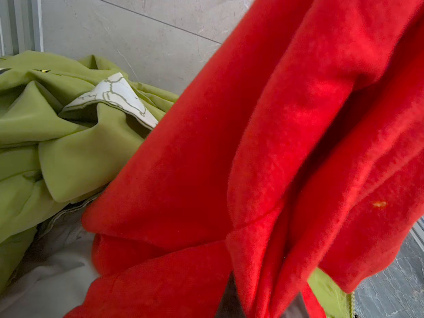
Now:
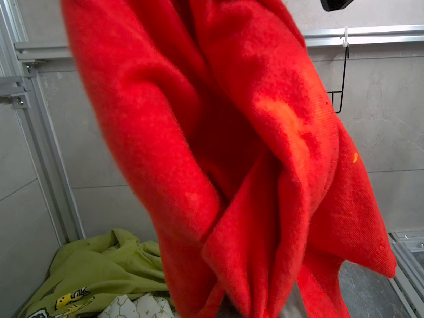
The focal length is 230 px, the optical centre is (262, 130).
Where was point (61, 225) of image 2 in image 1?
[10, 27]
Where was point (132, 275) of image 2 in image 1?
hidden
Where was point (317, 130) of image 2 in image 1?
moved
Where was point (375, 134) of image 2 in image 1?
out of view
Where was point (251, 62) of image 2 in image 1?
moved
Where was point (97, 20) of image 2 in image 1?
moved
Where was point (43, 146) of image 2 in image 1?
out of view
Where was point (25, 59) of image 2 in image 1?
out of view
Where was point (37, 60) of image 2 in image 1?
out of view
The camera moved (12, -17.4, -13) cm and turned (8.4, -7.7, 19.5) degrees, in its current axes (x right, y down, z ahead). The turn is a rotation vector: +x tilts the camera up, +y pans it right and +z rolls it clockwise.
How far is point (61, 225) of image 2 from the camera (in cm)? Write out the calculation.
In image 1: (10, 27)
Lens distortion: small, but non-square pixels can throw off triangulation
Estimated depth: about 54.4 cm
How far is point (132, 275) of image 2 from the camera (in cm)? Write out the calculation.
In image 1: hidden, so can't triangulate
Estimated depth: about 39.2 cm
